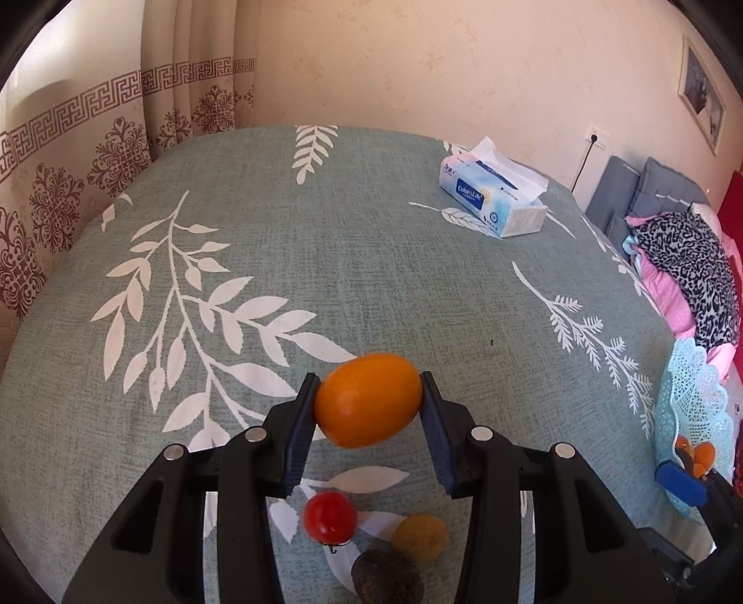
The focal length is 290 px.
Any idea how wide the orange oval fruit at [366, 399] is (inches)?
1.7 inches
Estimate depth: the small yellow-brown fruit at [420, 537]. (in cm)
9.7 centimetres
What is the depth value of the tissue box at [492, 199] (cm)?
28.2 centimetres
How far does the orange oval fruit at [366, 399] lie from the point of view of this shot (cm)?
9.7 centimetres
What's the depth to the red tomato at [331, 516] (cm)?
9.9 centimetres
